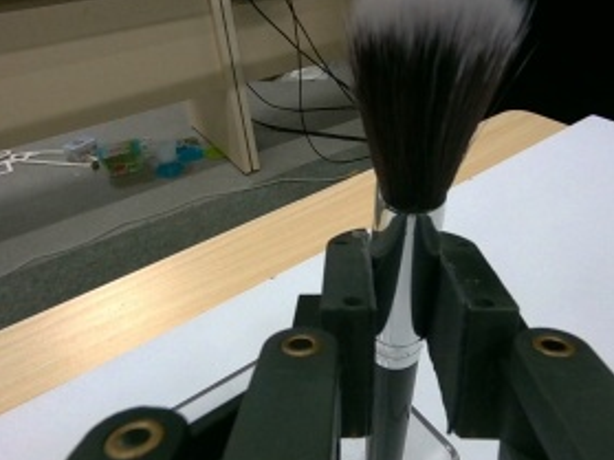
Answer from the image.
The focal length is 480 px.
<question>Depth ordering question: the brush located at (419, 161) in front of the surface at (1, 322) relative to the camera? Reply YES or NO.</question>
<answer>YES.</answer>
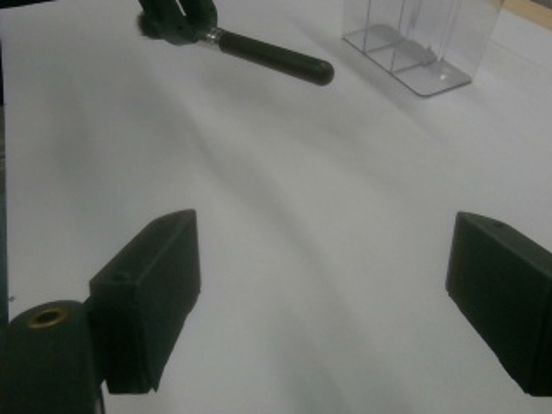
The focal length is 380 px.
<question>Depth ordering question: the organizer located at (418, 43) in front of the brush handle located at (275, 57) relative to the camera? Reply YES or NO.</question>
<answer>NO.</answer>
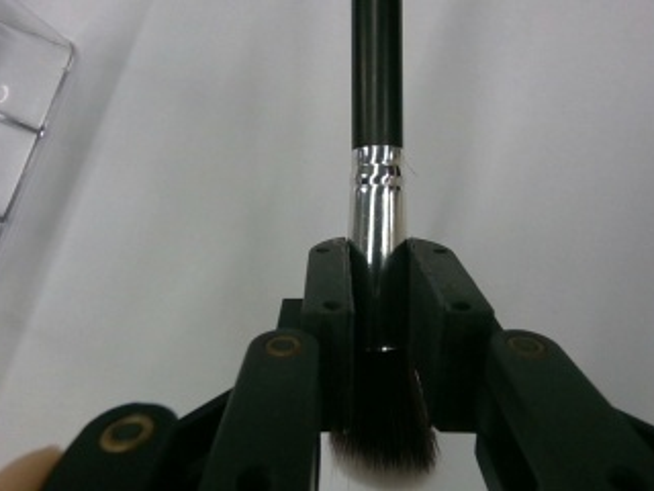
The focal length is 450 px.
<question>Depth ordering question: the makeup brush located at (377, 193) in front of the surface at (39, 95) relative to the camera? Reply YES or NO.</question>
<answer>YES.</answer>
